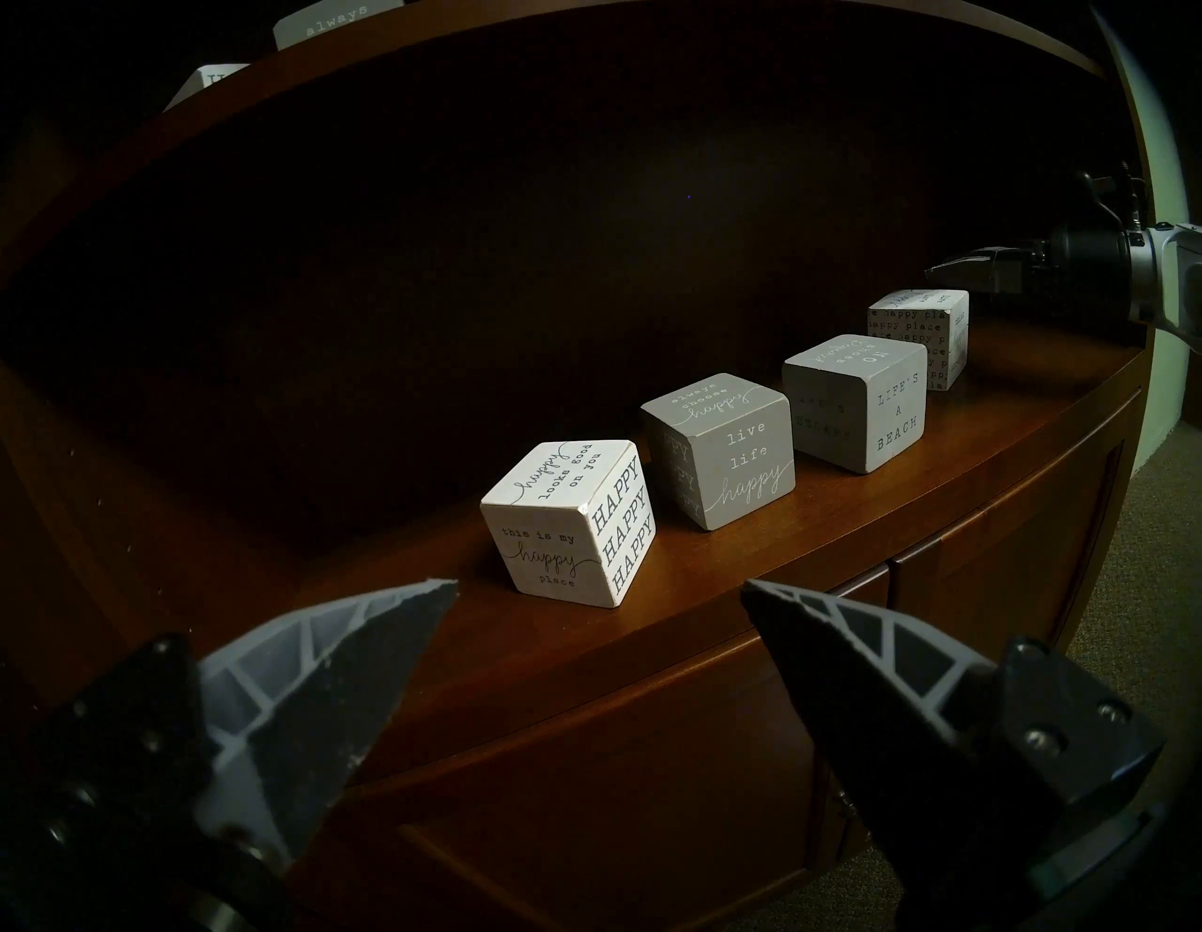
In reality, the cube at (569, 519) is 11 centimeters wide.
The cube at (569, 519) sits 25 centimeters from the camera.
